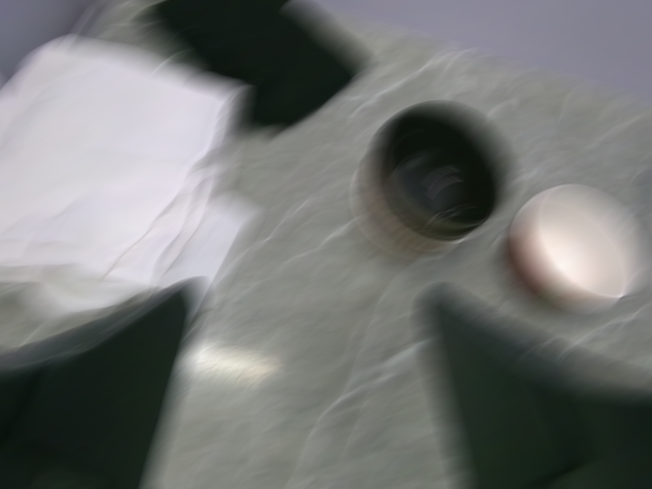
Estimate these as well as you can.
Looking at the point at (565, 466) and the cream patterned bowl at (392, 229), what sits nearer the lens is the point at (565, 466).
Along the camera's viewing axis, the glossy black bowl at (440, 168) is 36 centimeters out.
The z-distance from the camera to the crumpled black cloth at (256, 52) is 45 centimeters.
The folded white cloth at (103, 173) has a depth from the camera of 35 centimeters.
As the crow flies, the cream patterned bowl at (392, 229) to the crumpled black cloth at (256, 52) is 27 centimeters.
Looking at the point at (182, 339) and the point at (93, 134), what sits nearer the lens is the point at (182, 339).
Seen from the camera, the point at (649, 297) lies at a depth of 43 centimeters.
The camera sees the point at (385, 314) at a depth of 37 centimeters.
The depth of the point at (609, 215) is 39 centimeters.
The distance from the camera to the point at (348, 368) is 34 centimeters.
